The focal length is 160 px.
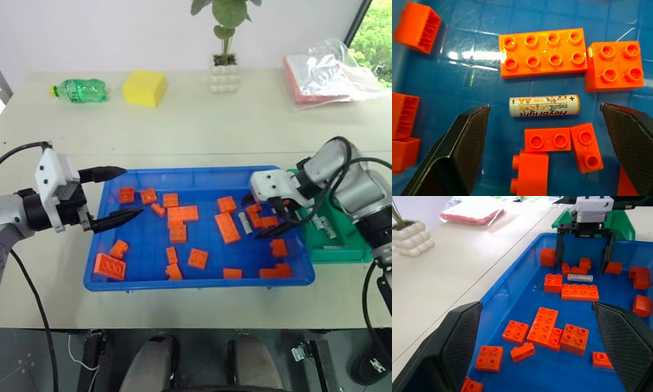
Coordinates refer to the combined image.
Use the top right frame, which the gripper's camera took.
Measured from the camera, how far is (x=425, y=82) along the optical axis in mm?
124

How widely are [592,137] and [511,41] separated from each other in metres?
0.09

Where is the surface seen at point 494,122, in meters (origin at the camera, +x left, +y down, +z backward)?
(0.019, 0.018, -0.119)

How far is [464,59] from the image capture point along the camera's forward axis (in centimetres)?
12.7

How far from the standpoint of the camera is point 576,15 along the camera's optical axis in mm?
128

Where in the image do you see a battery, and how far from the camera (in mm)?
(544,106), 105 mm

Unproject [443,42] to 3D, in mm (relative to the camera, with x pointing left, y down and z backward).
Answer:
(62, -44, -129)

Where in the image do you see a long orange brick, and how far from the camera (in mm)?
(542,52), 114 mm

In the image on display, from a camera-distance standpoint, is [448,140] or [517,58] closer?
[448,140]

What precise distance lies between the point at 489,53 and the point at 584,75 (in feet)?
0.25

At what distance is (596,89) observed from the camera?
10.8 centimetres

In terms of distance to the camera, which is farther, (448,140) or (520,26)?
(520,26)

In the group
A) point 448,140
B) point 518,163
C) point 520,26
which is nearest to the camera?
point 448,140

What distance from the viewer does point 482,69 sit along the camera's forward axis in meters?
0.12

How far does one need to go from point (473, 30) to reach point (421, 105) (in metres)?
0.07

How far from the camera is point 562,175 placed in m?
0.11

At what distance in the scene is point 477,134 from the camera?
8.1 cm

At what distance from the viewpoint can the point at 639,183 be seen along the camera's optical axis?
6.8 cm
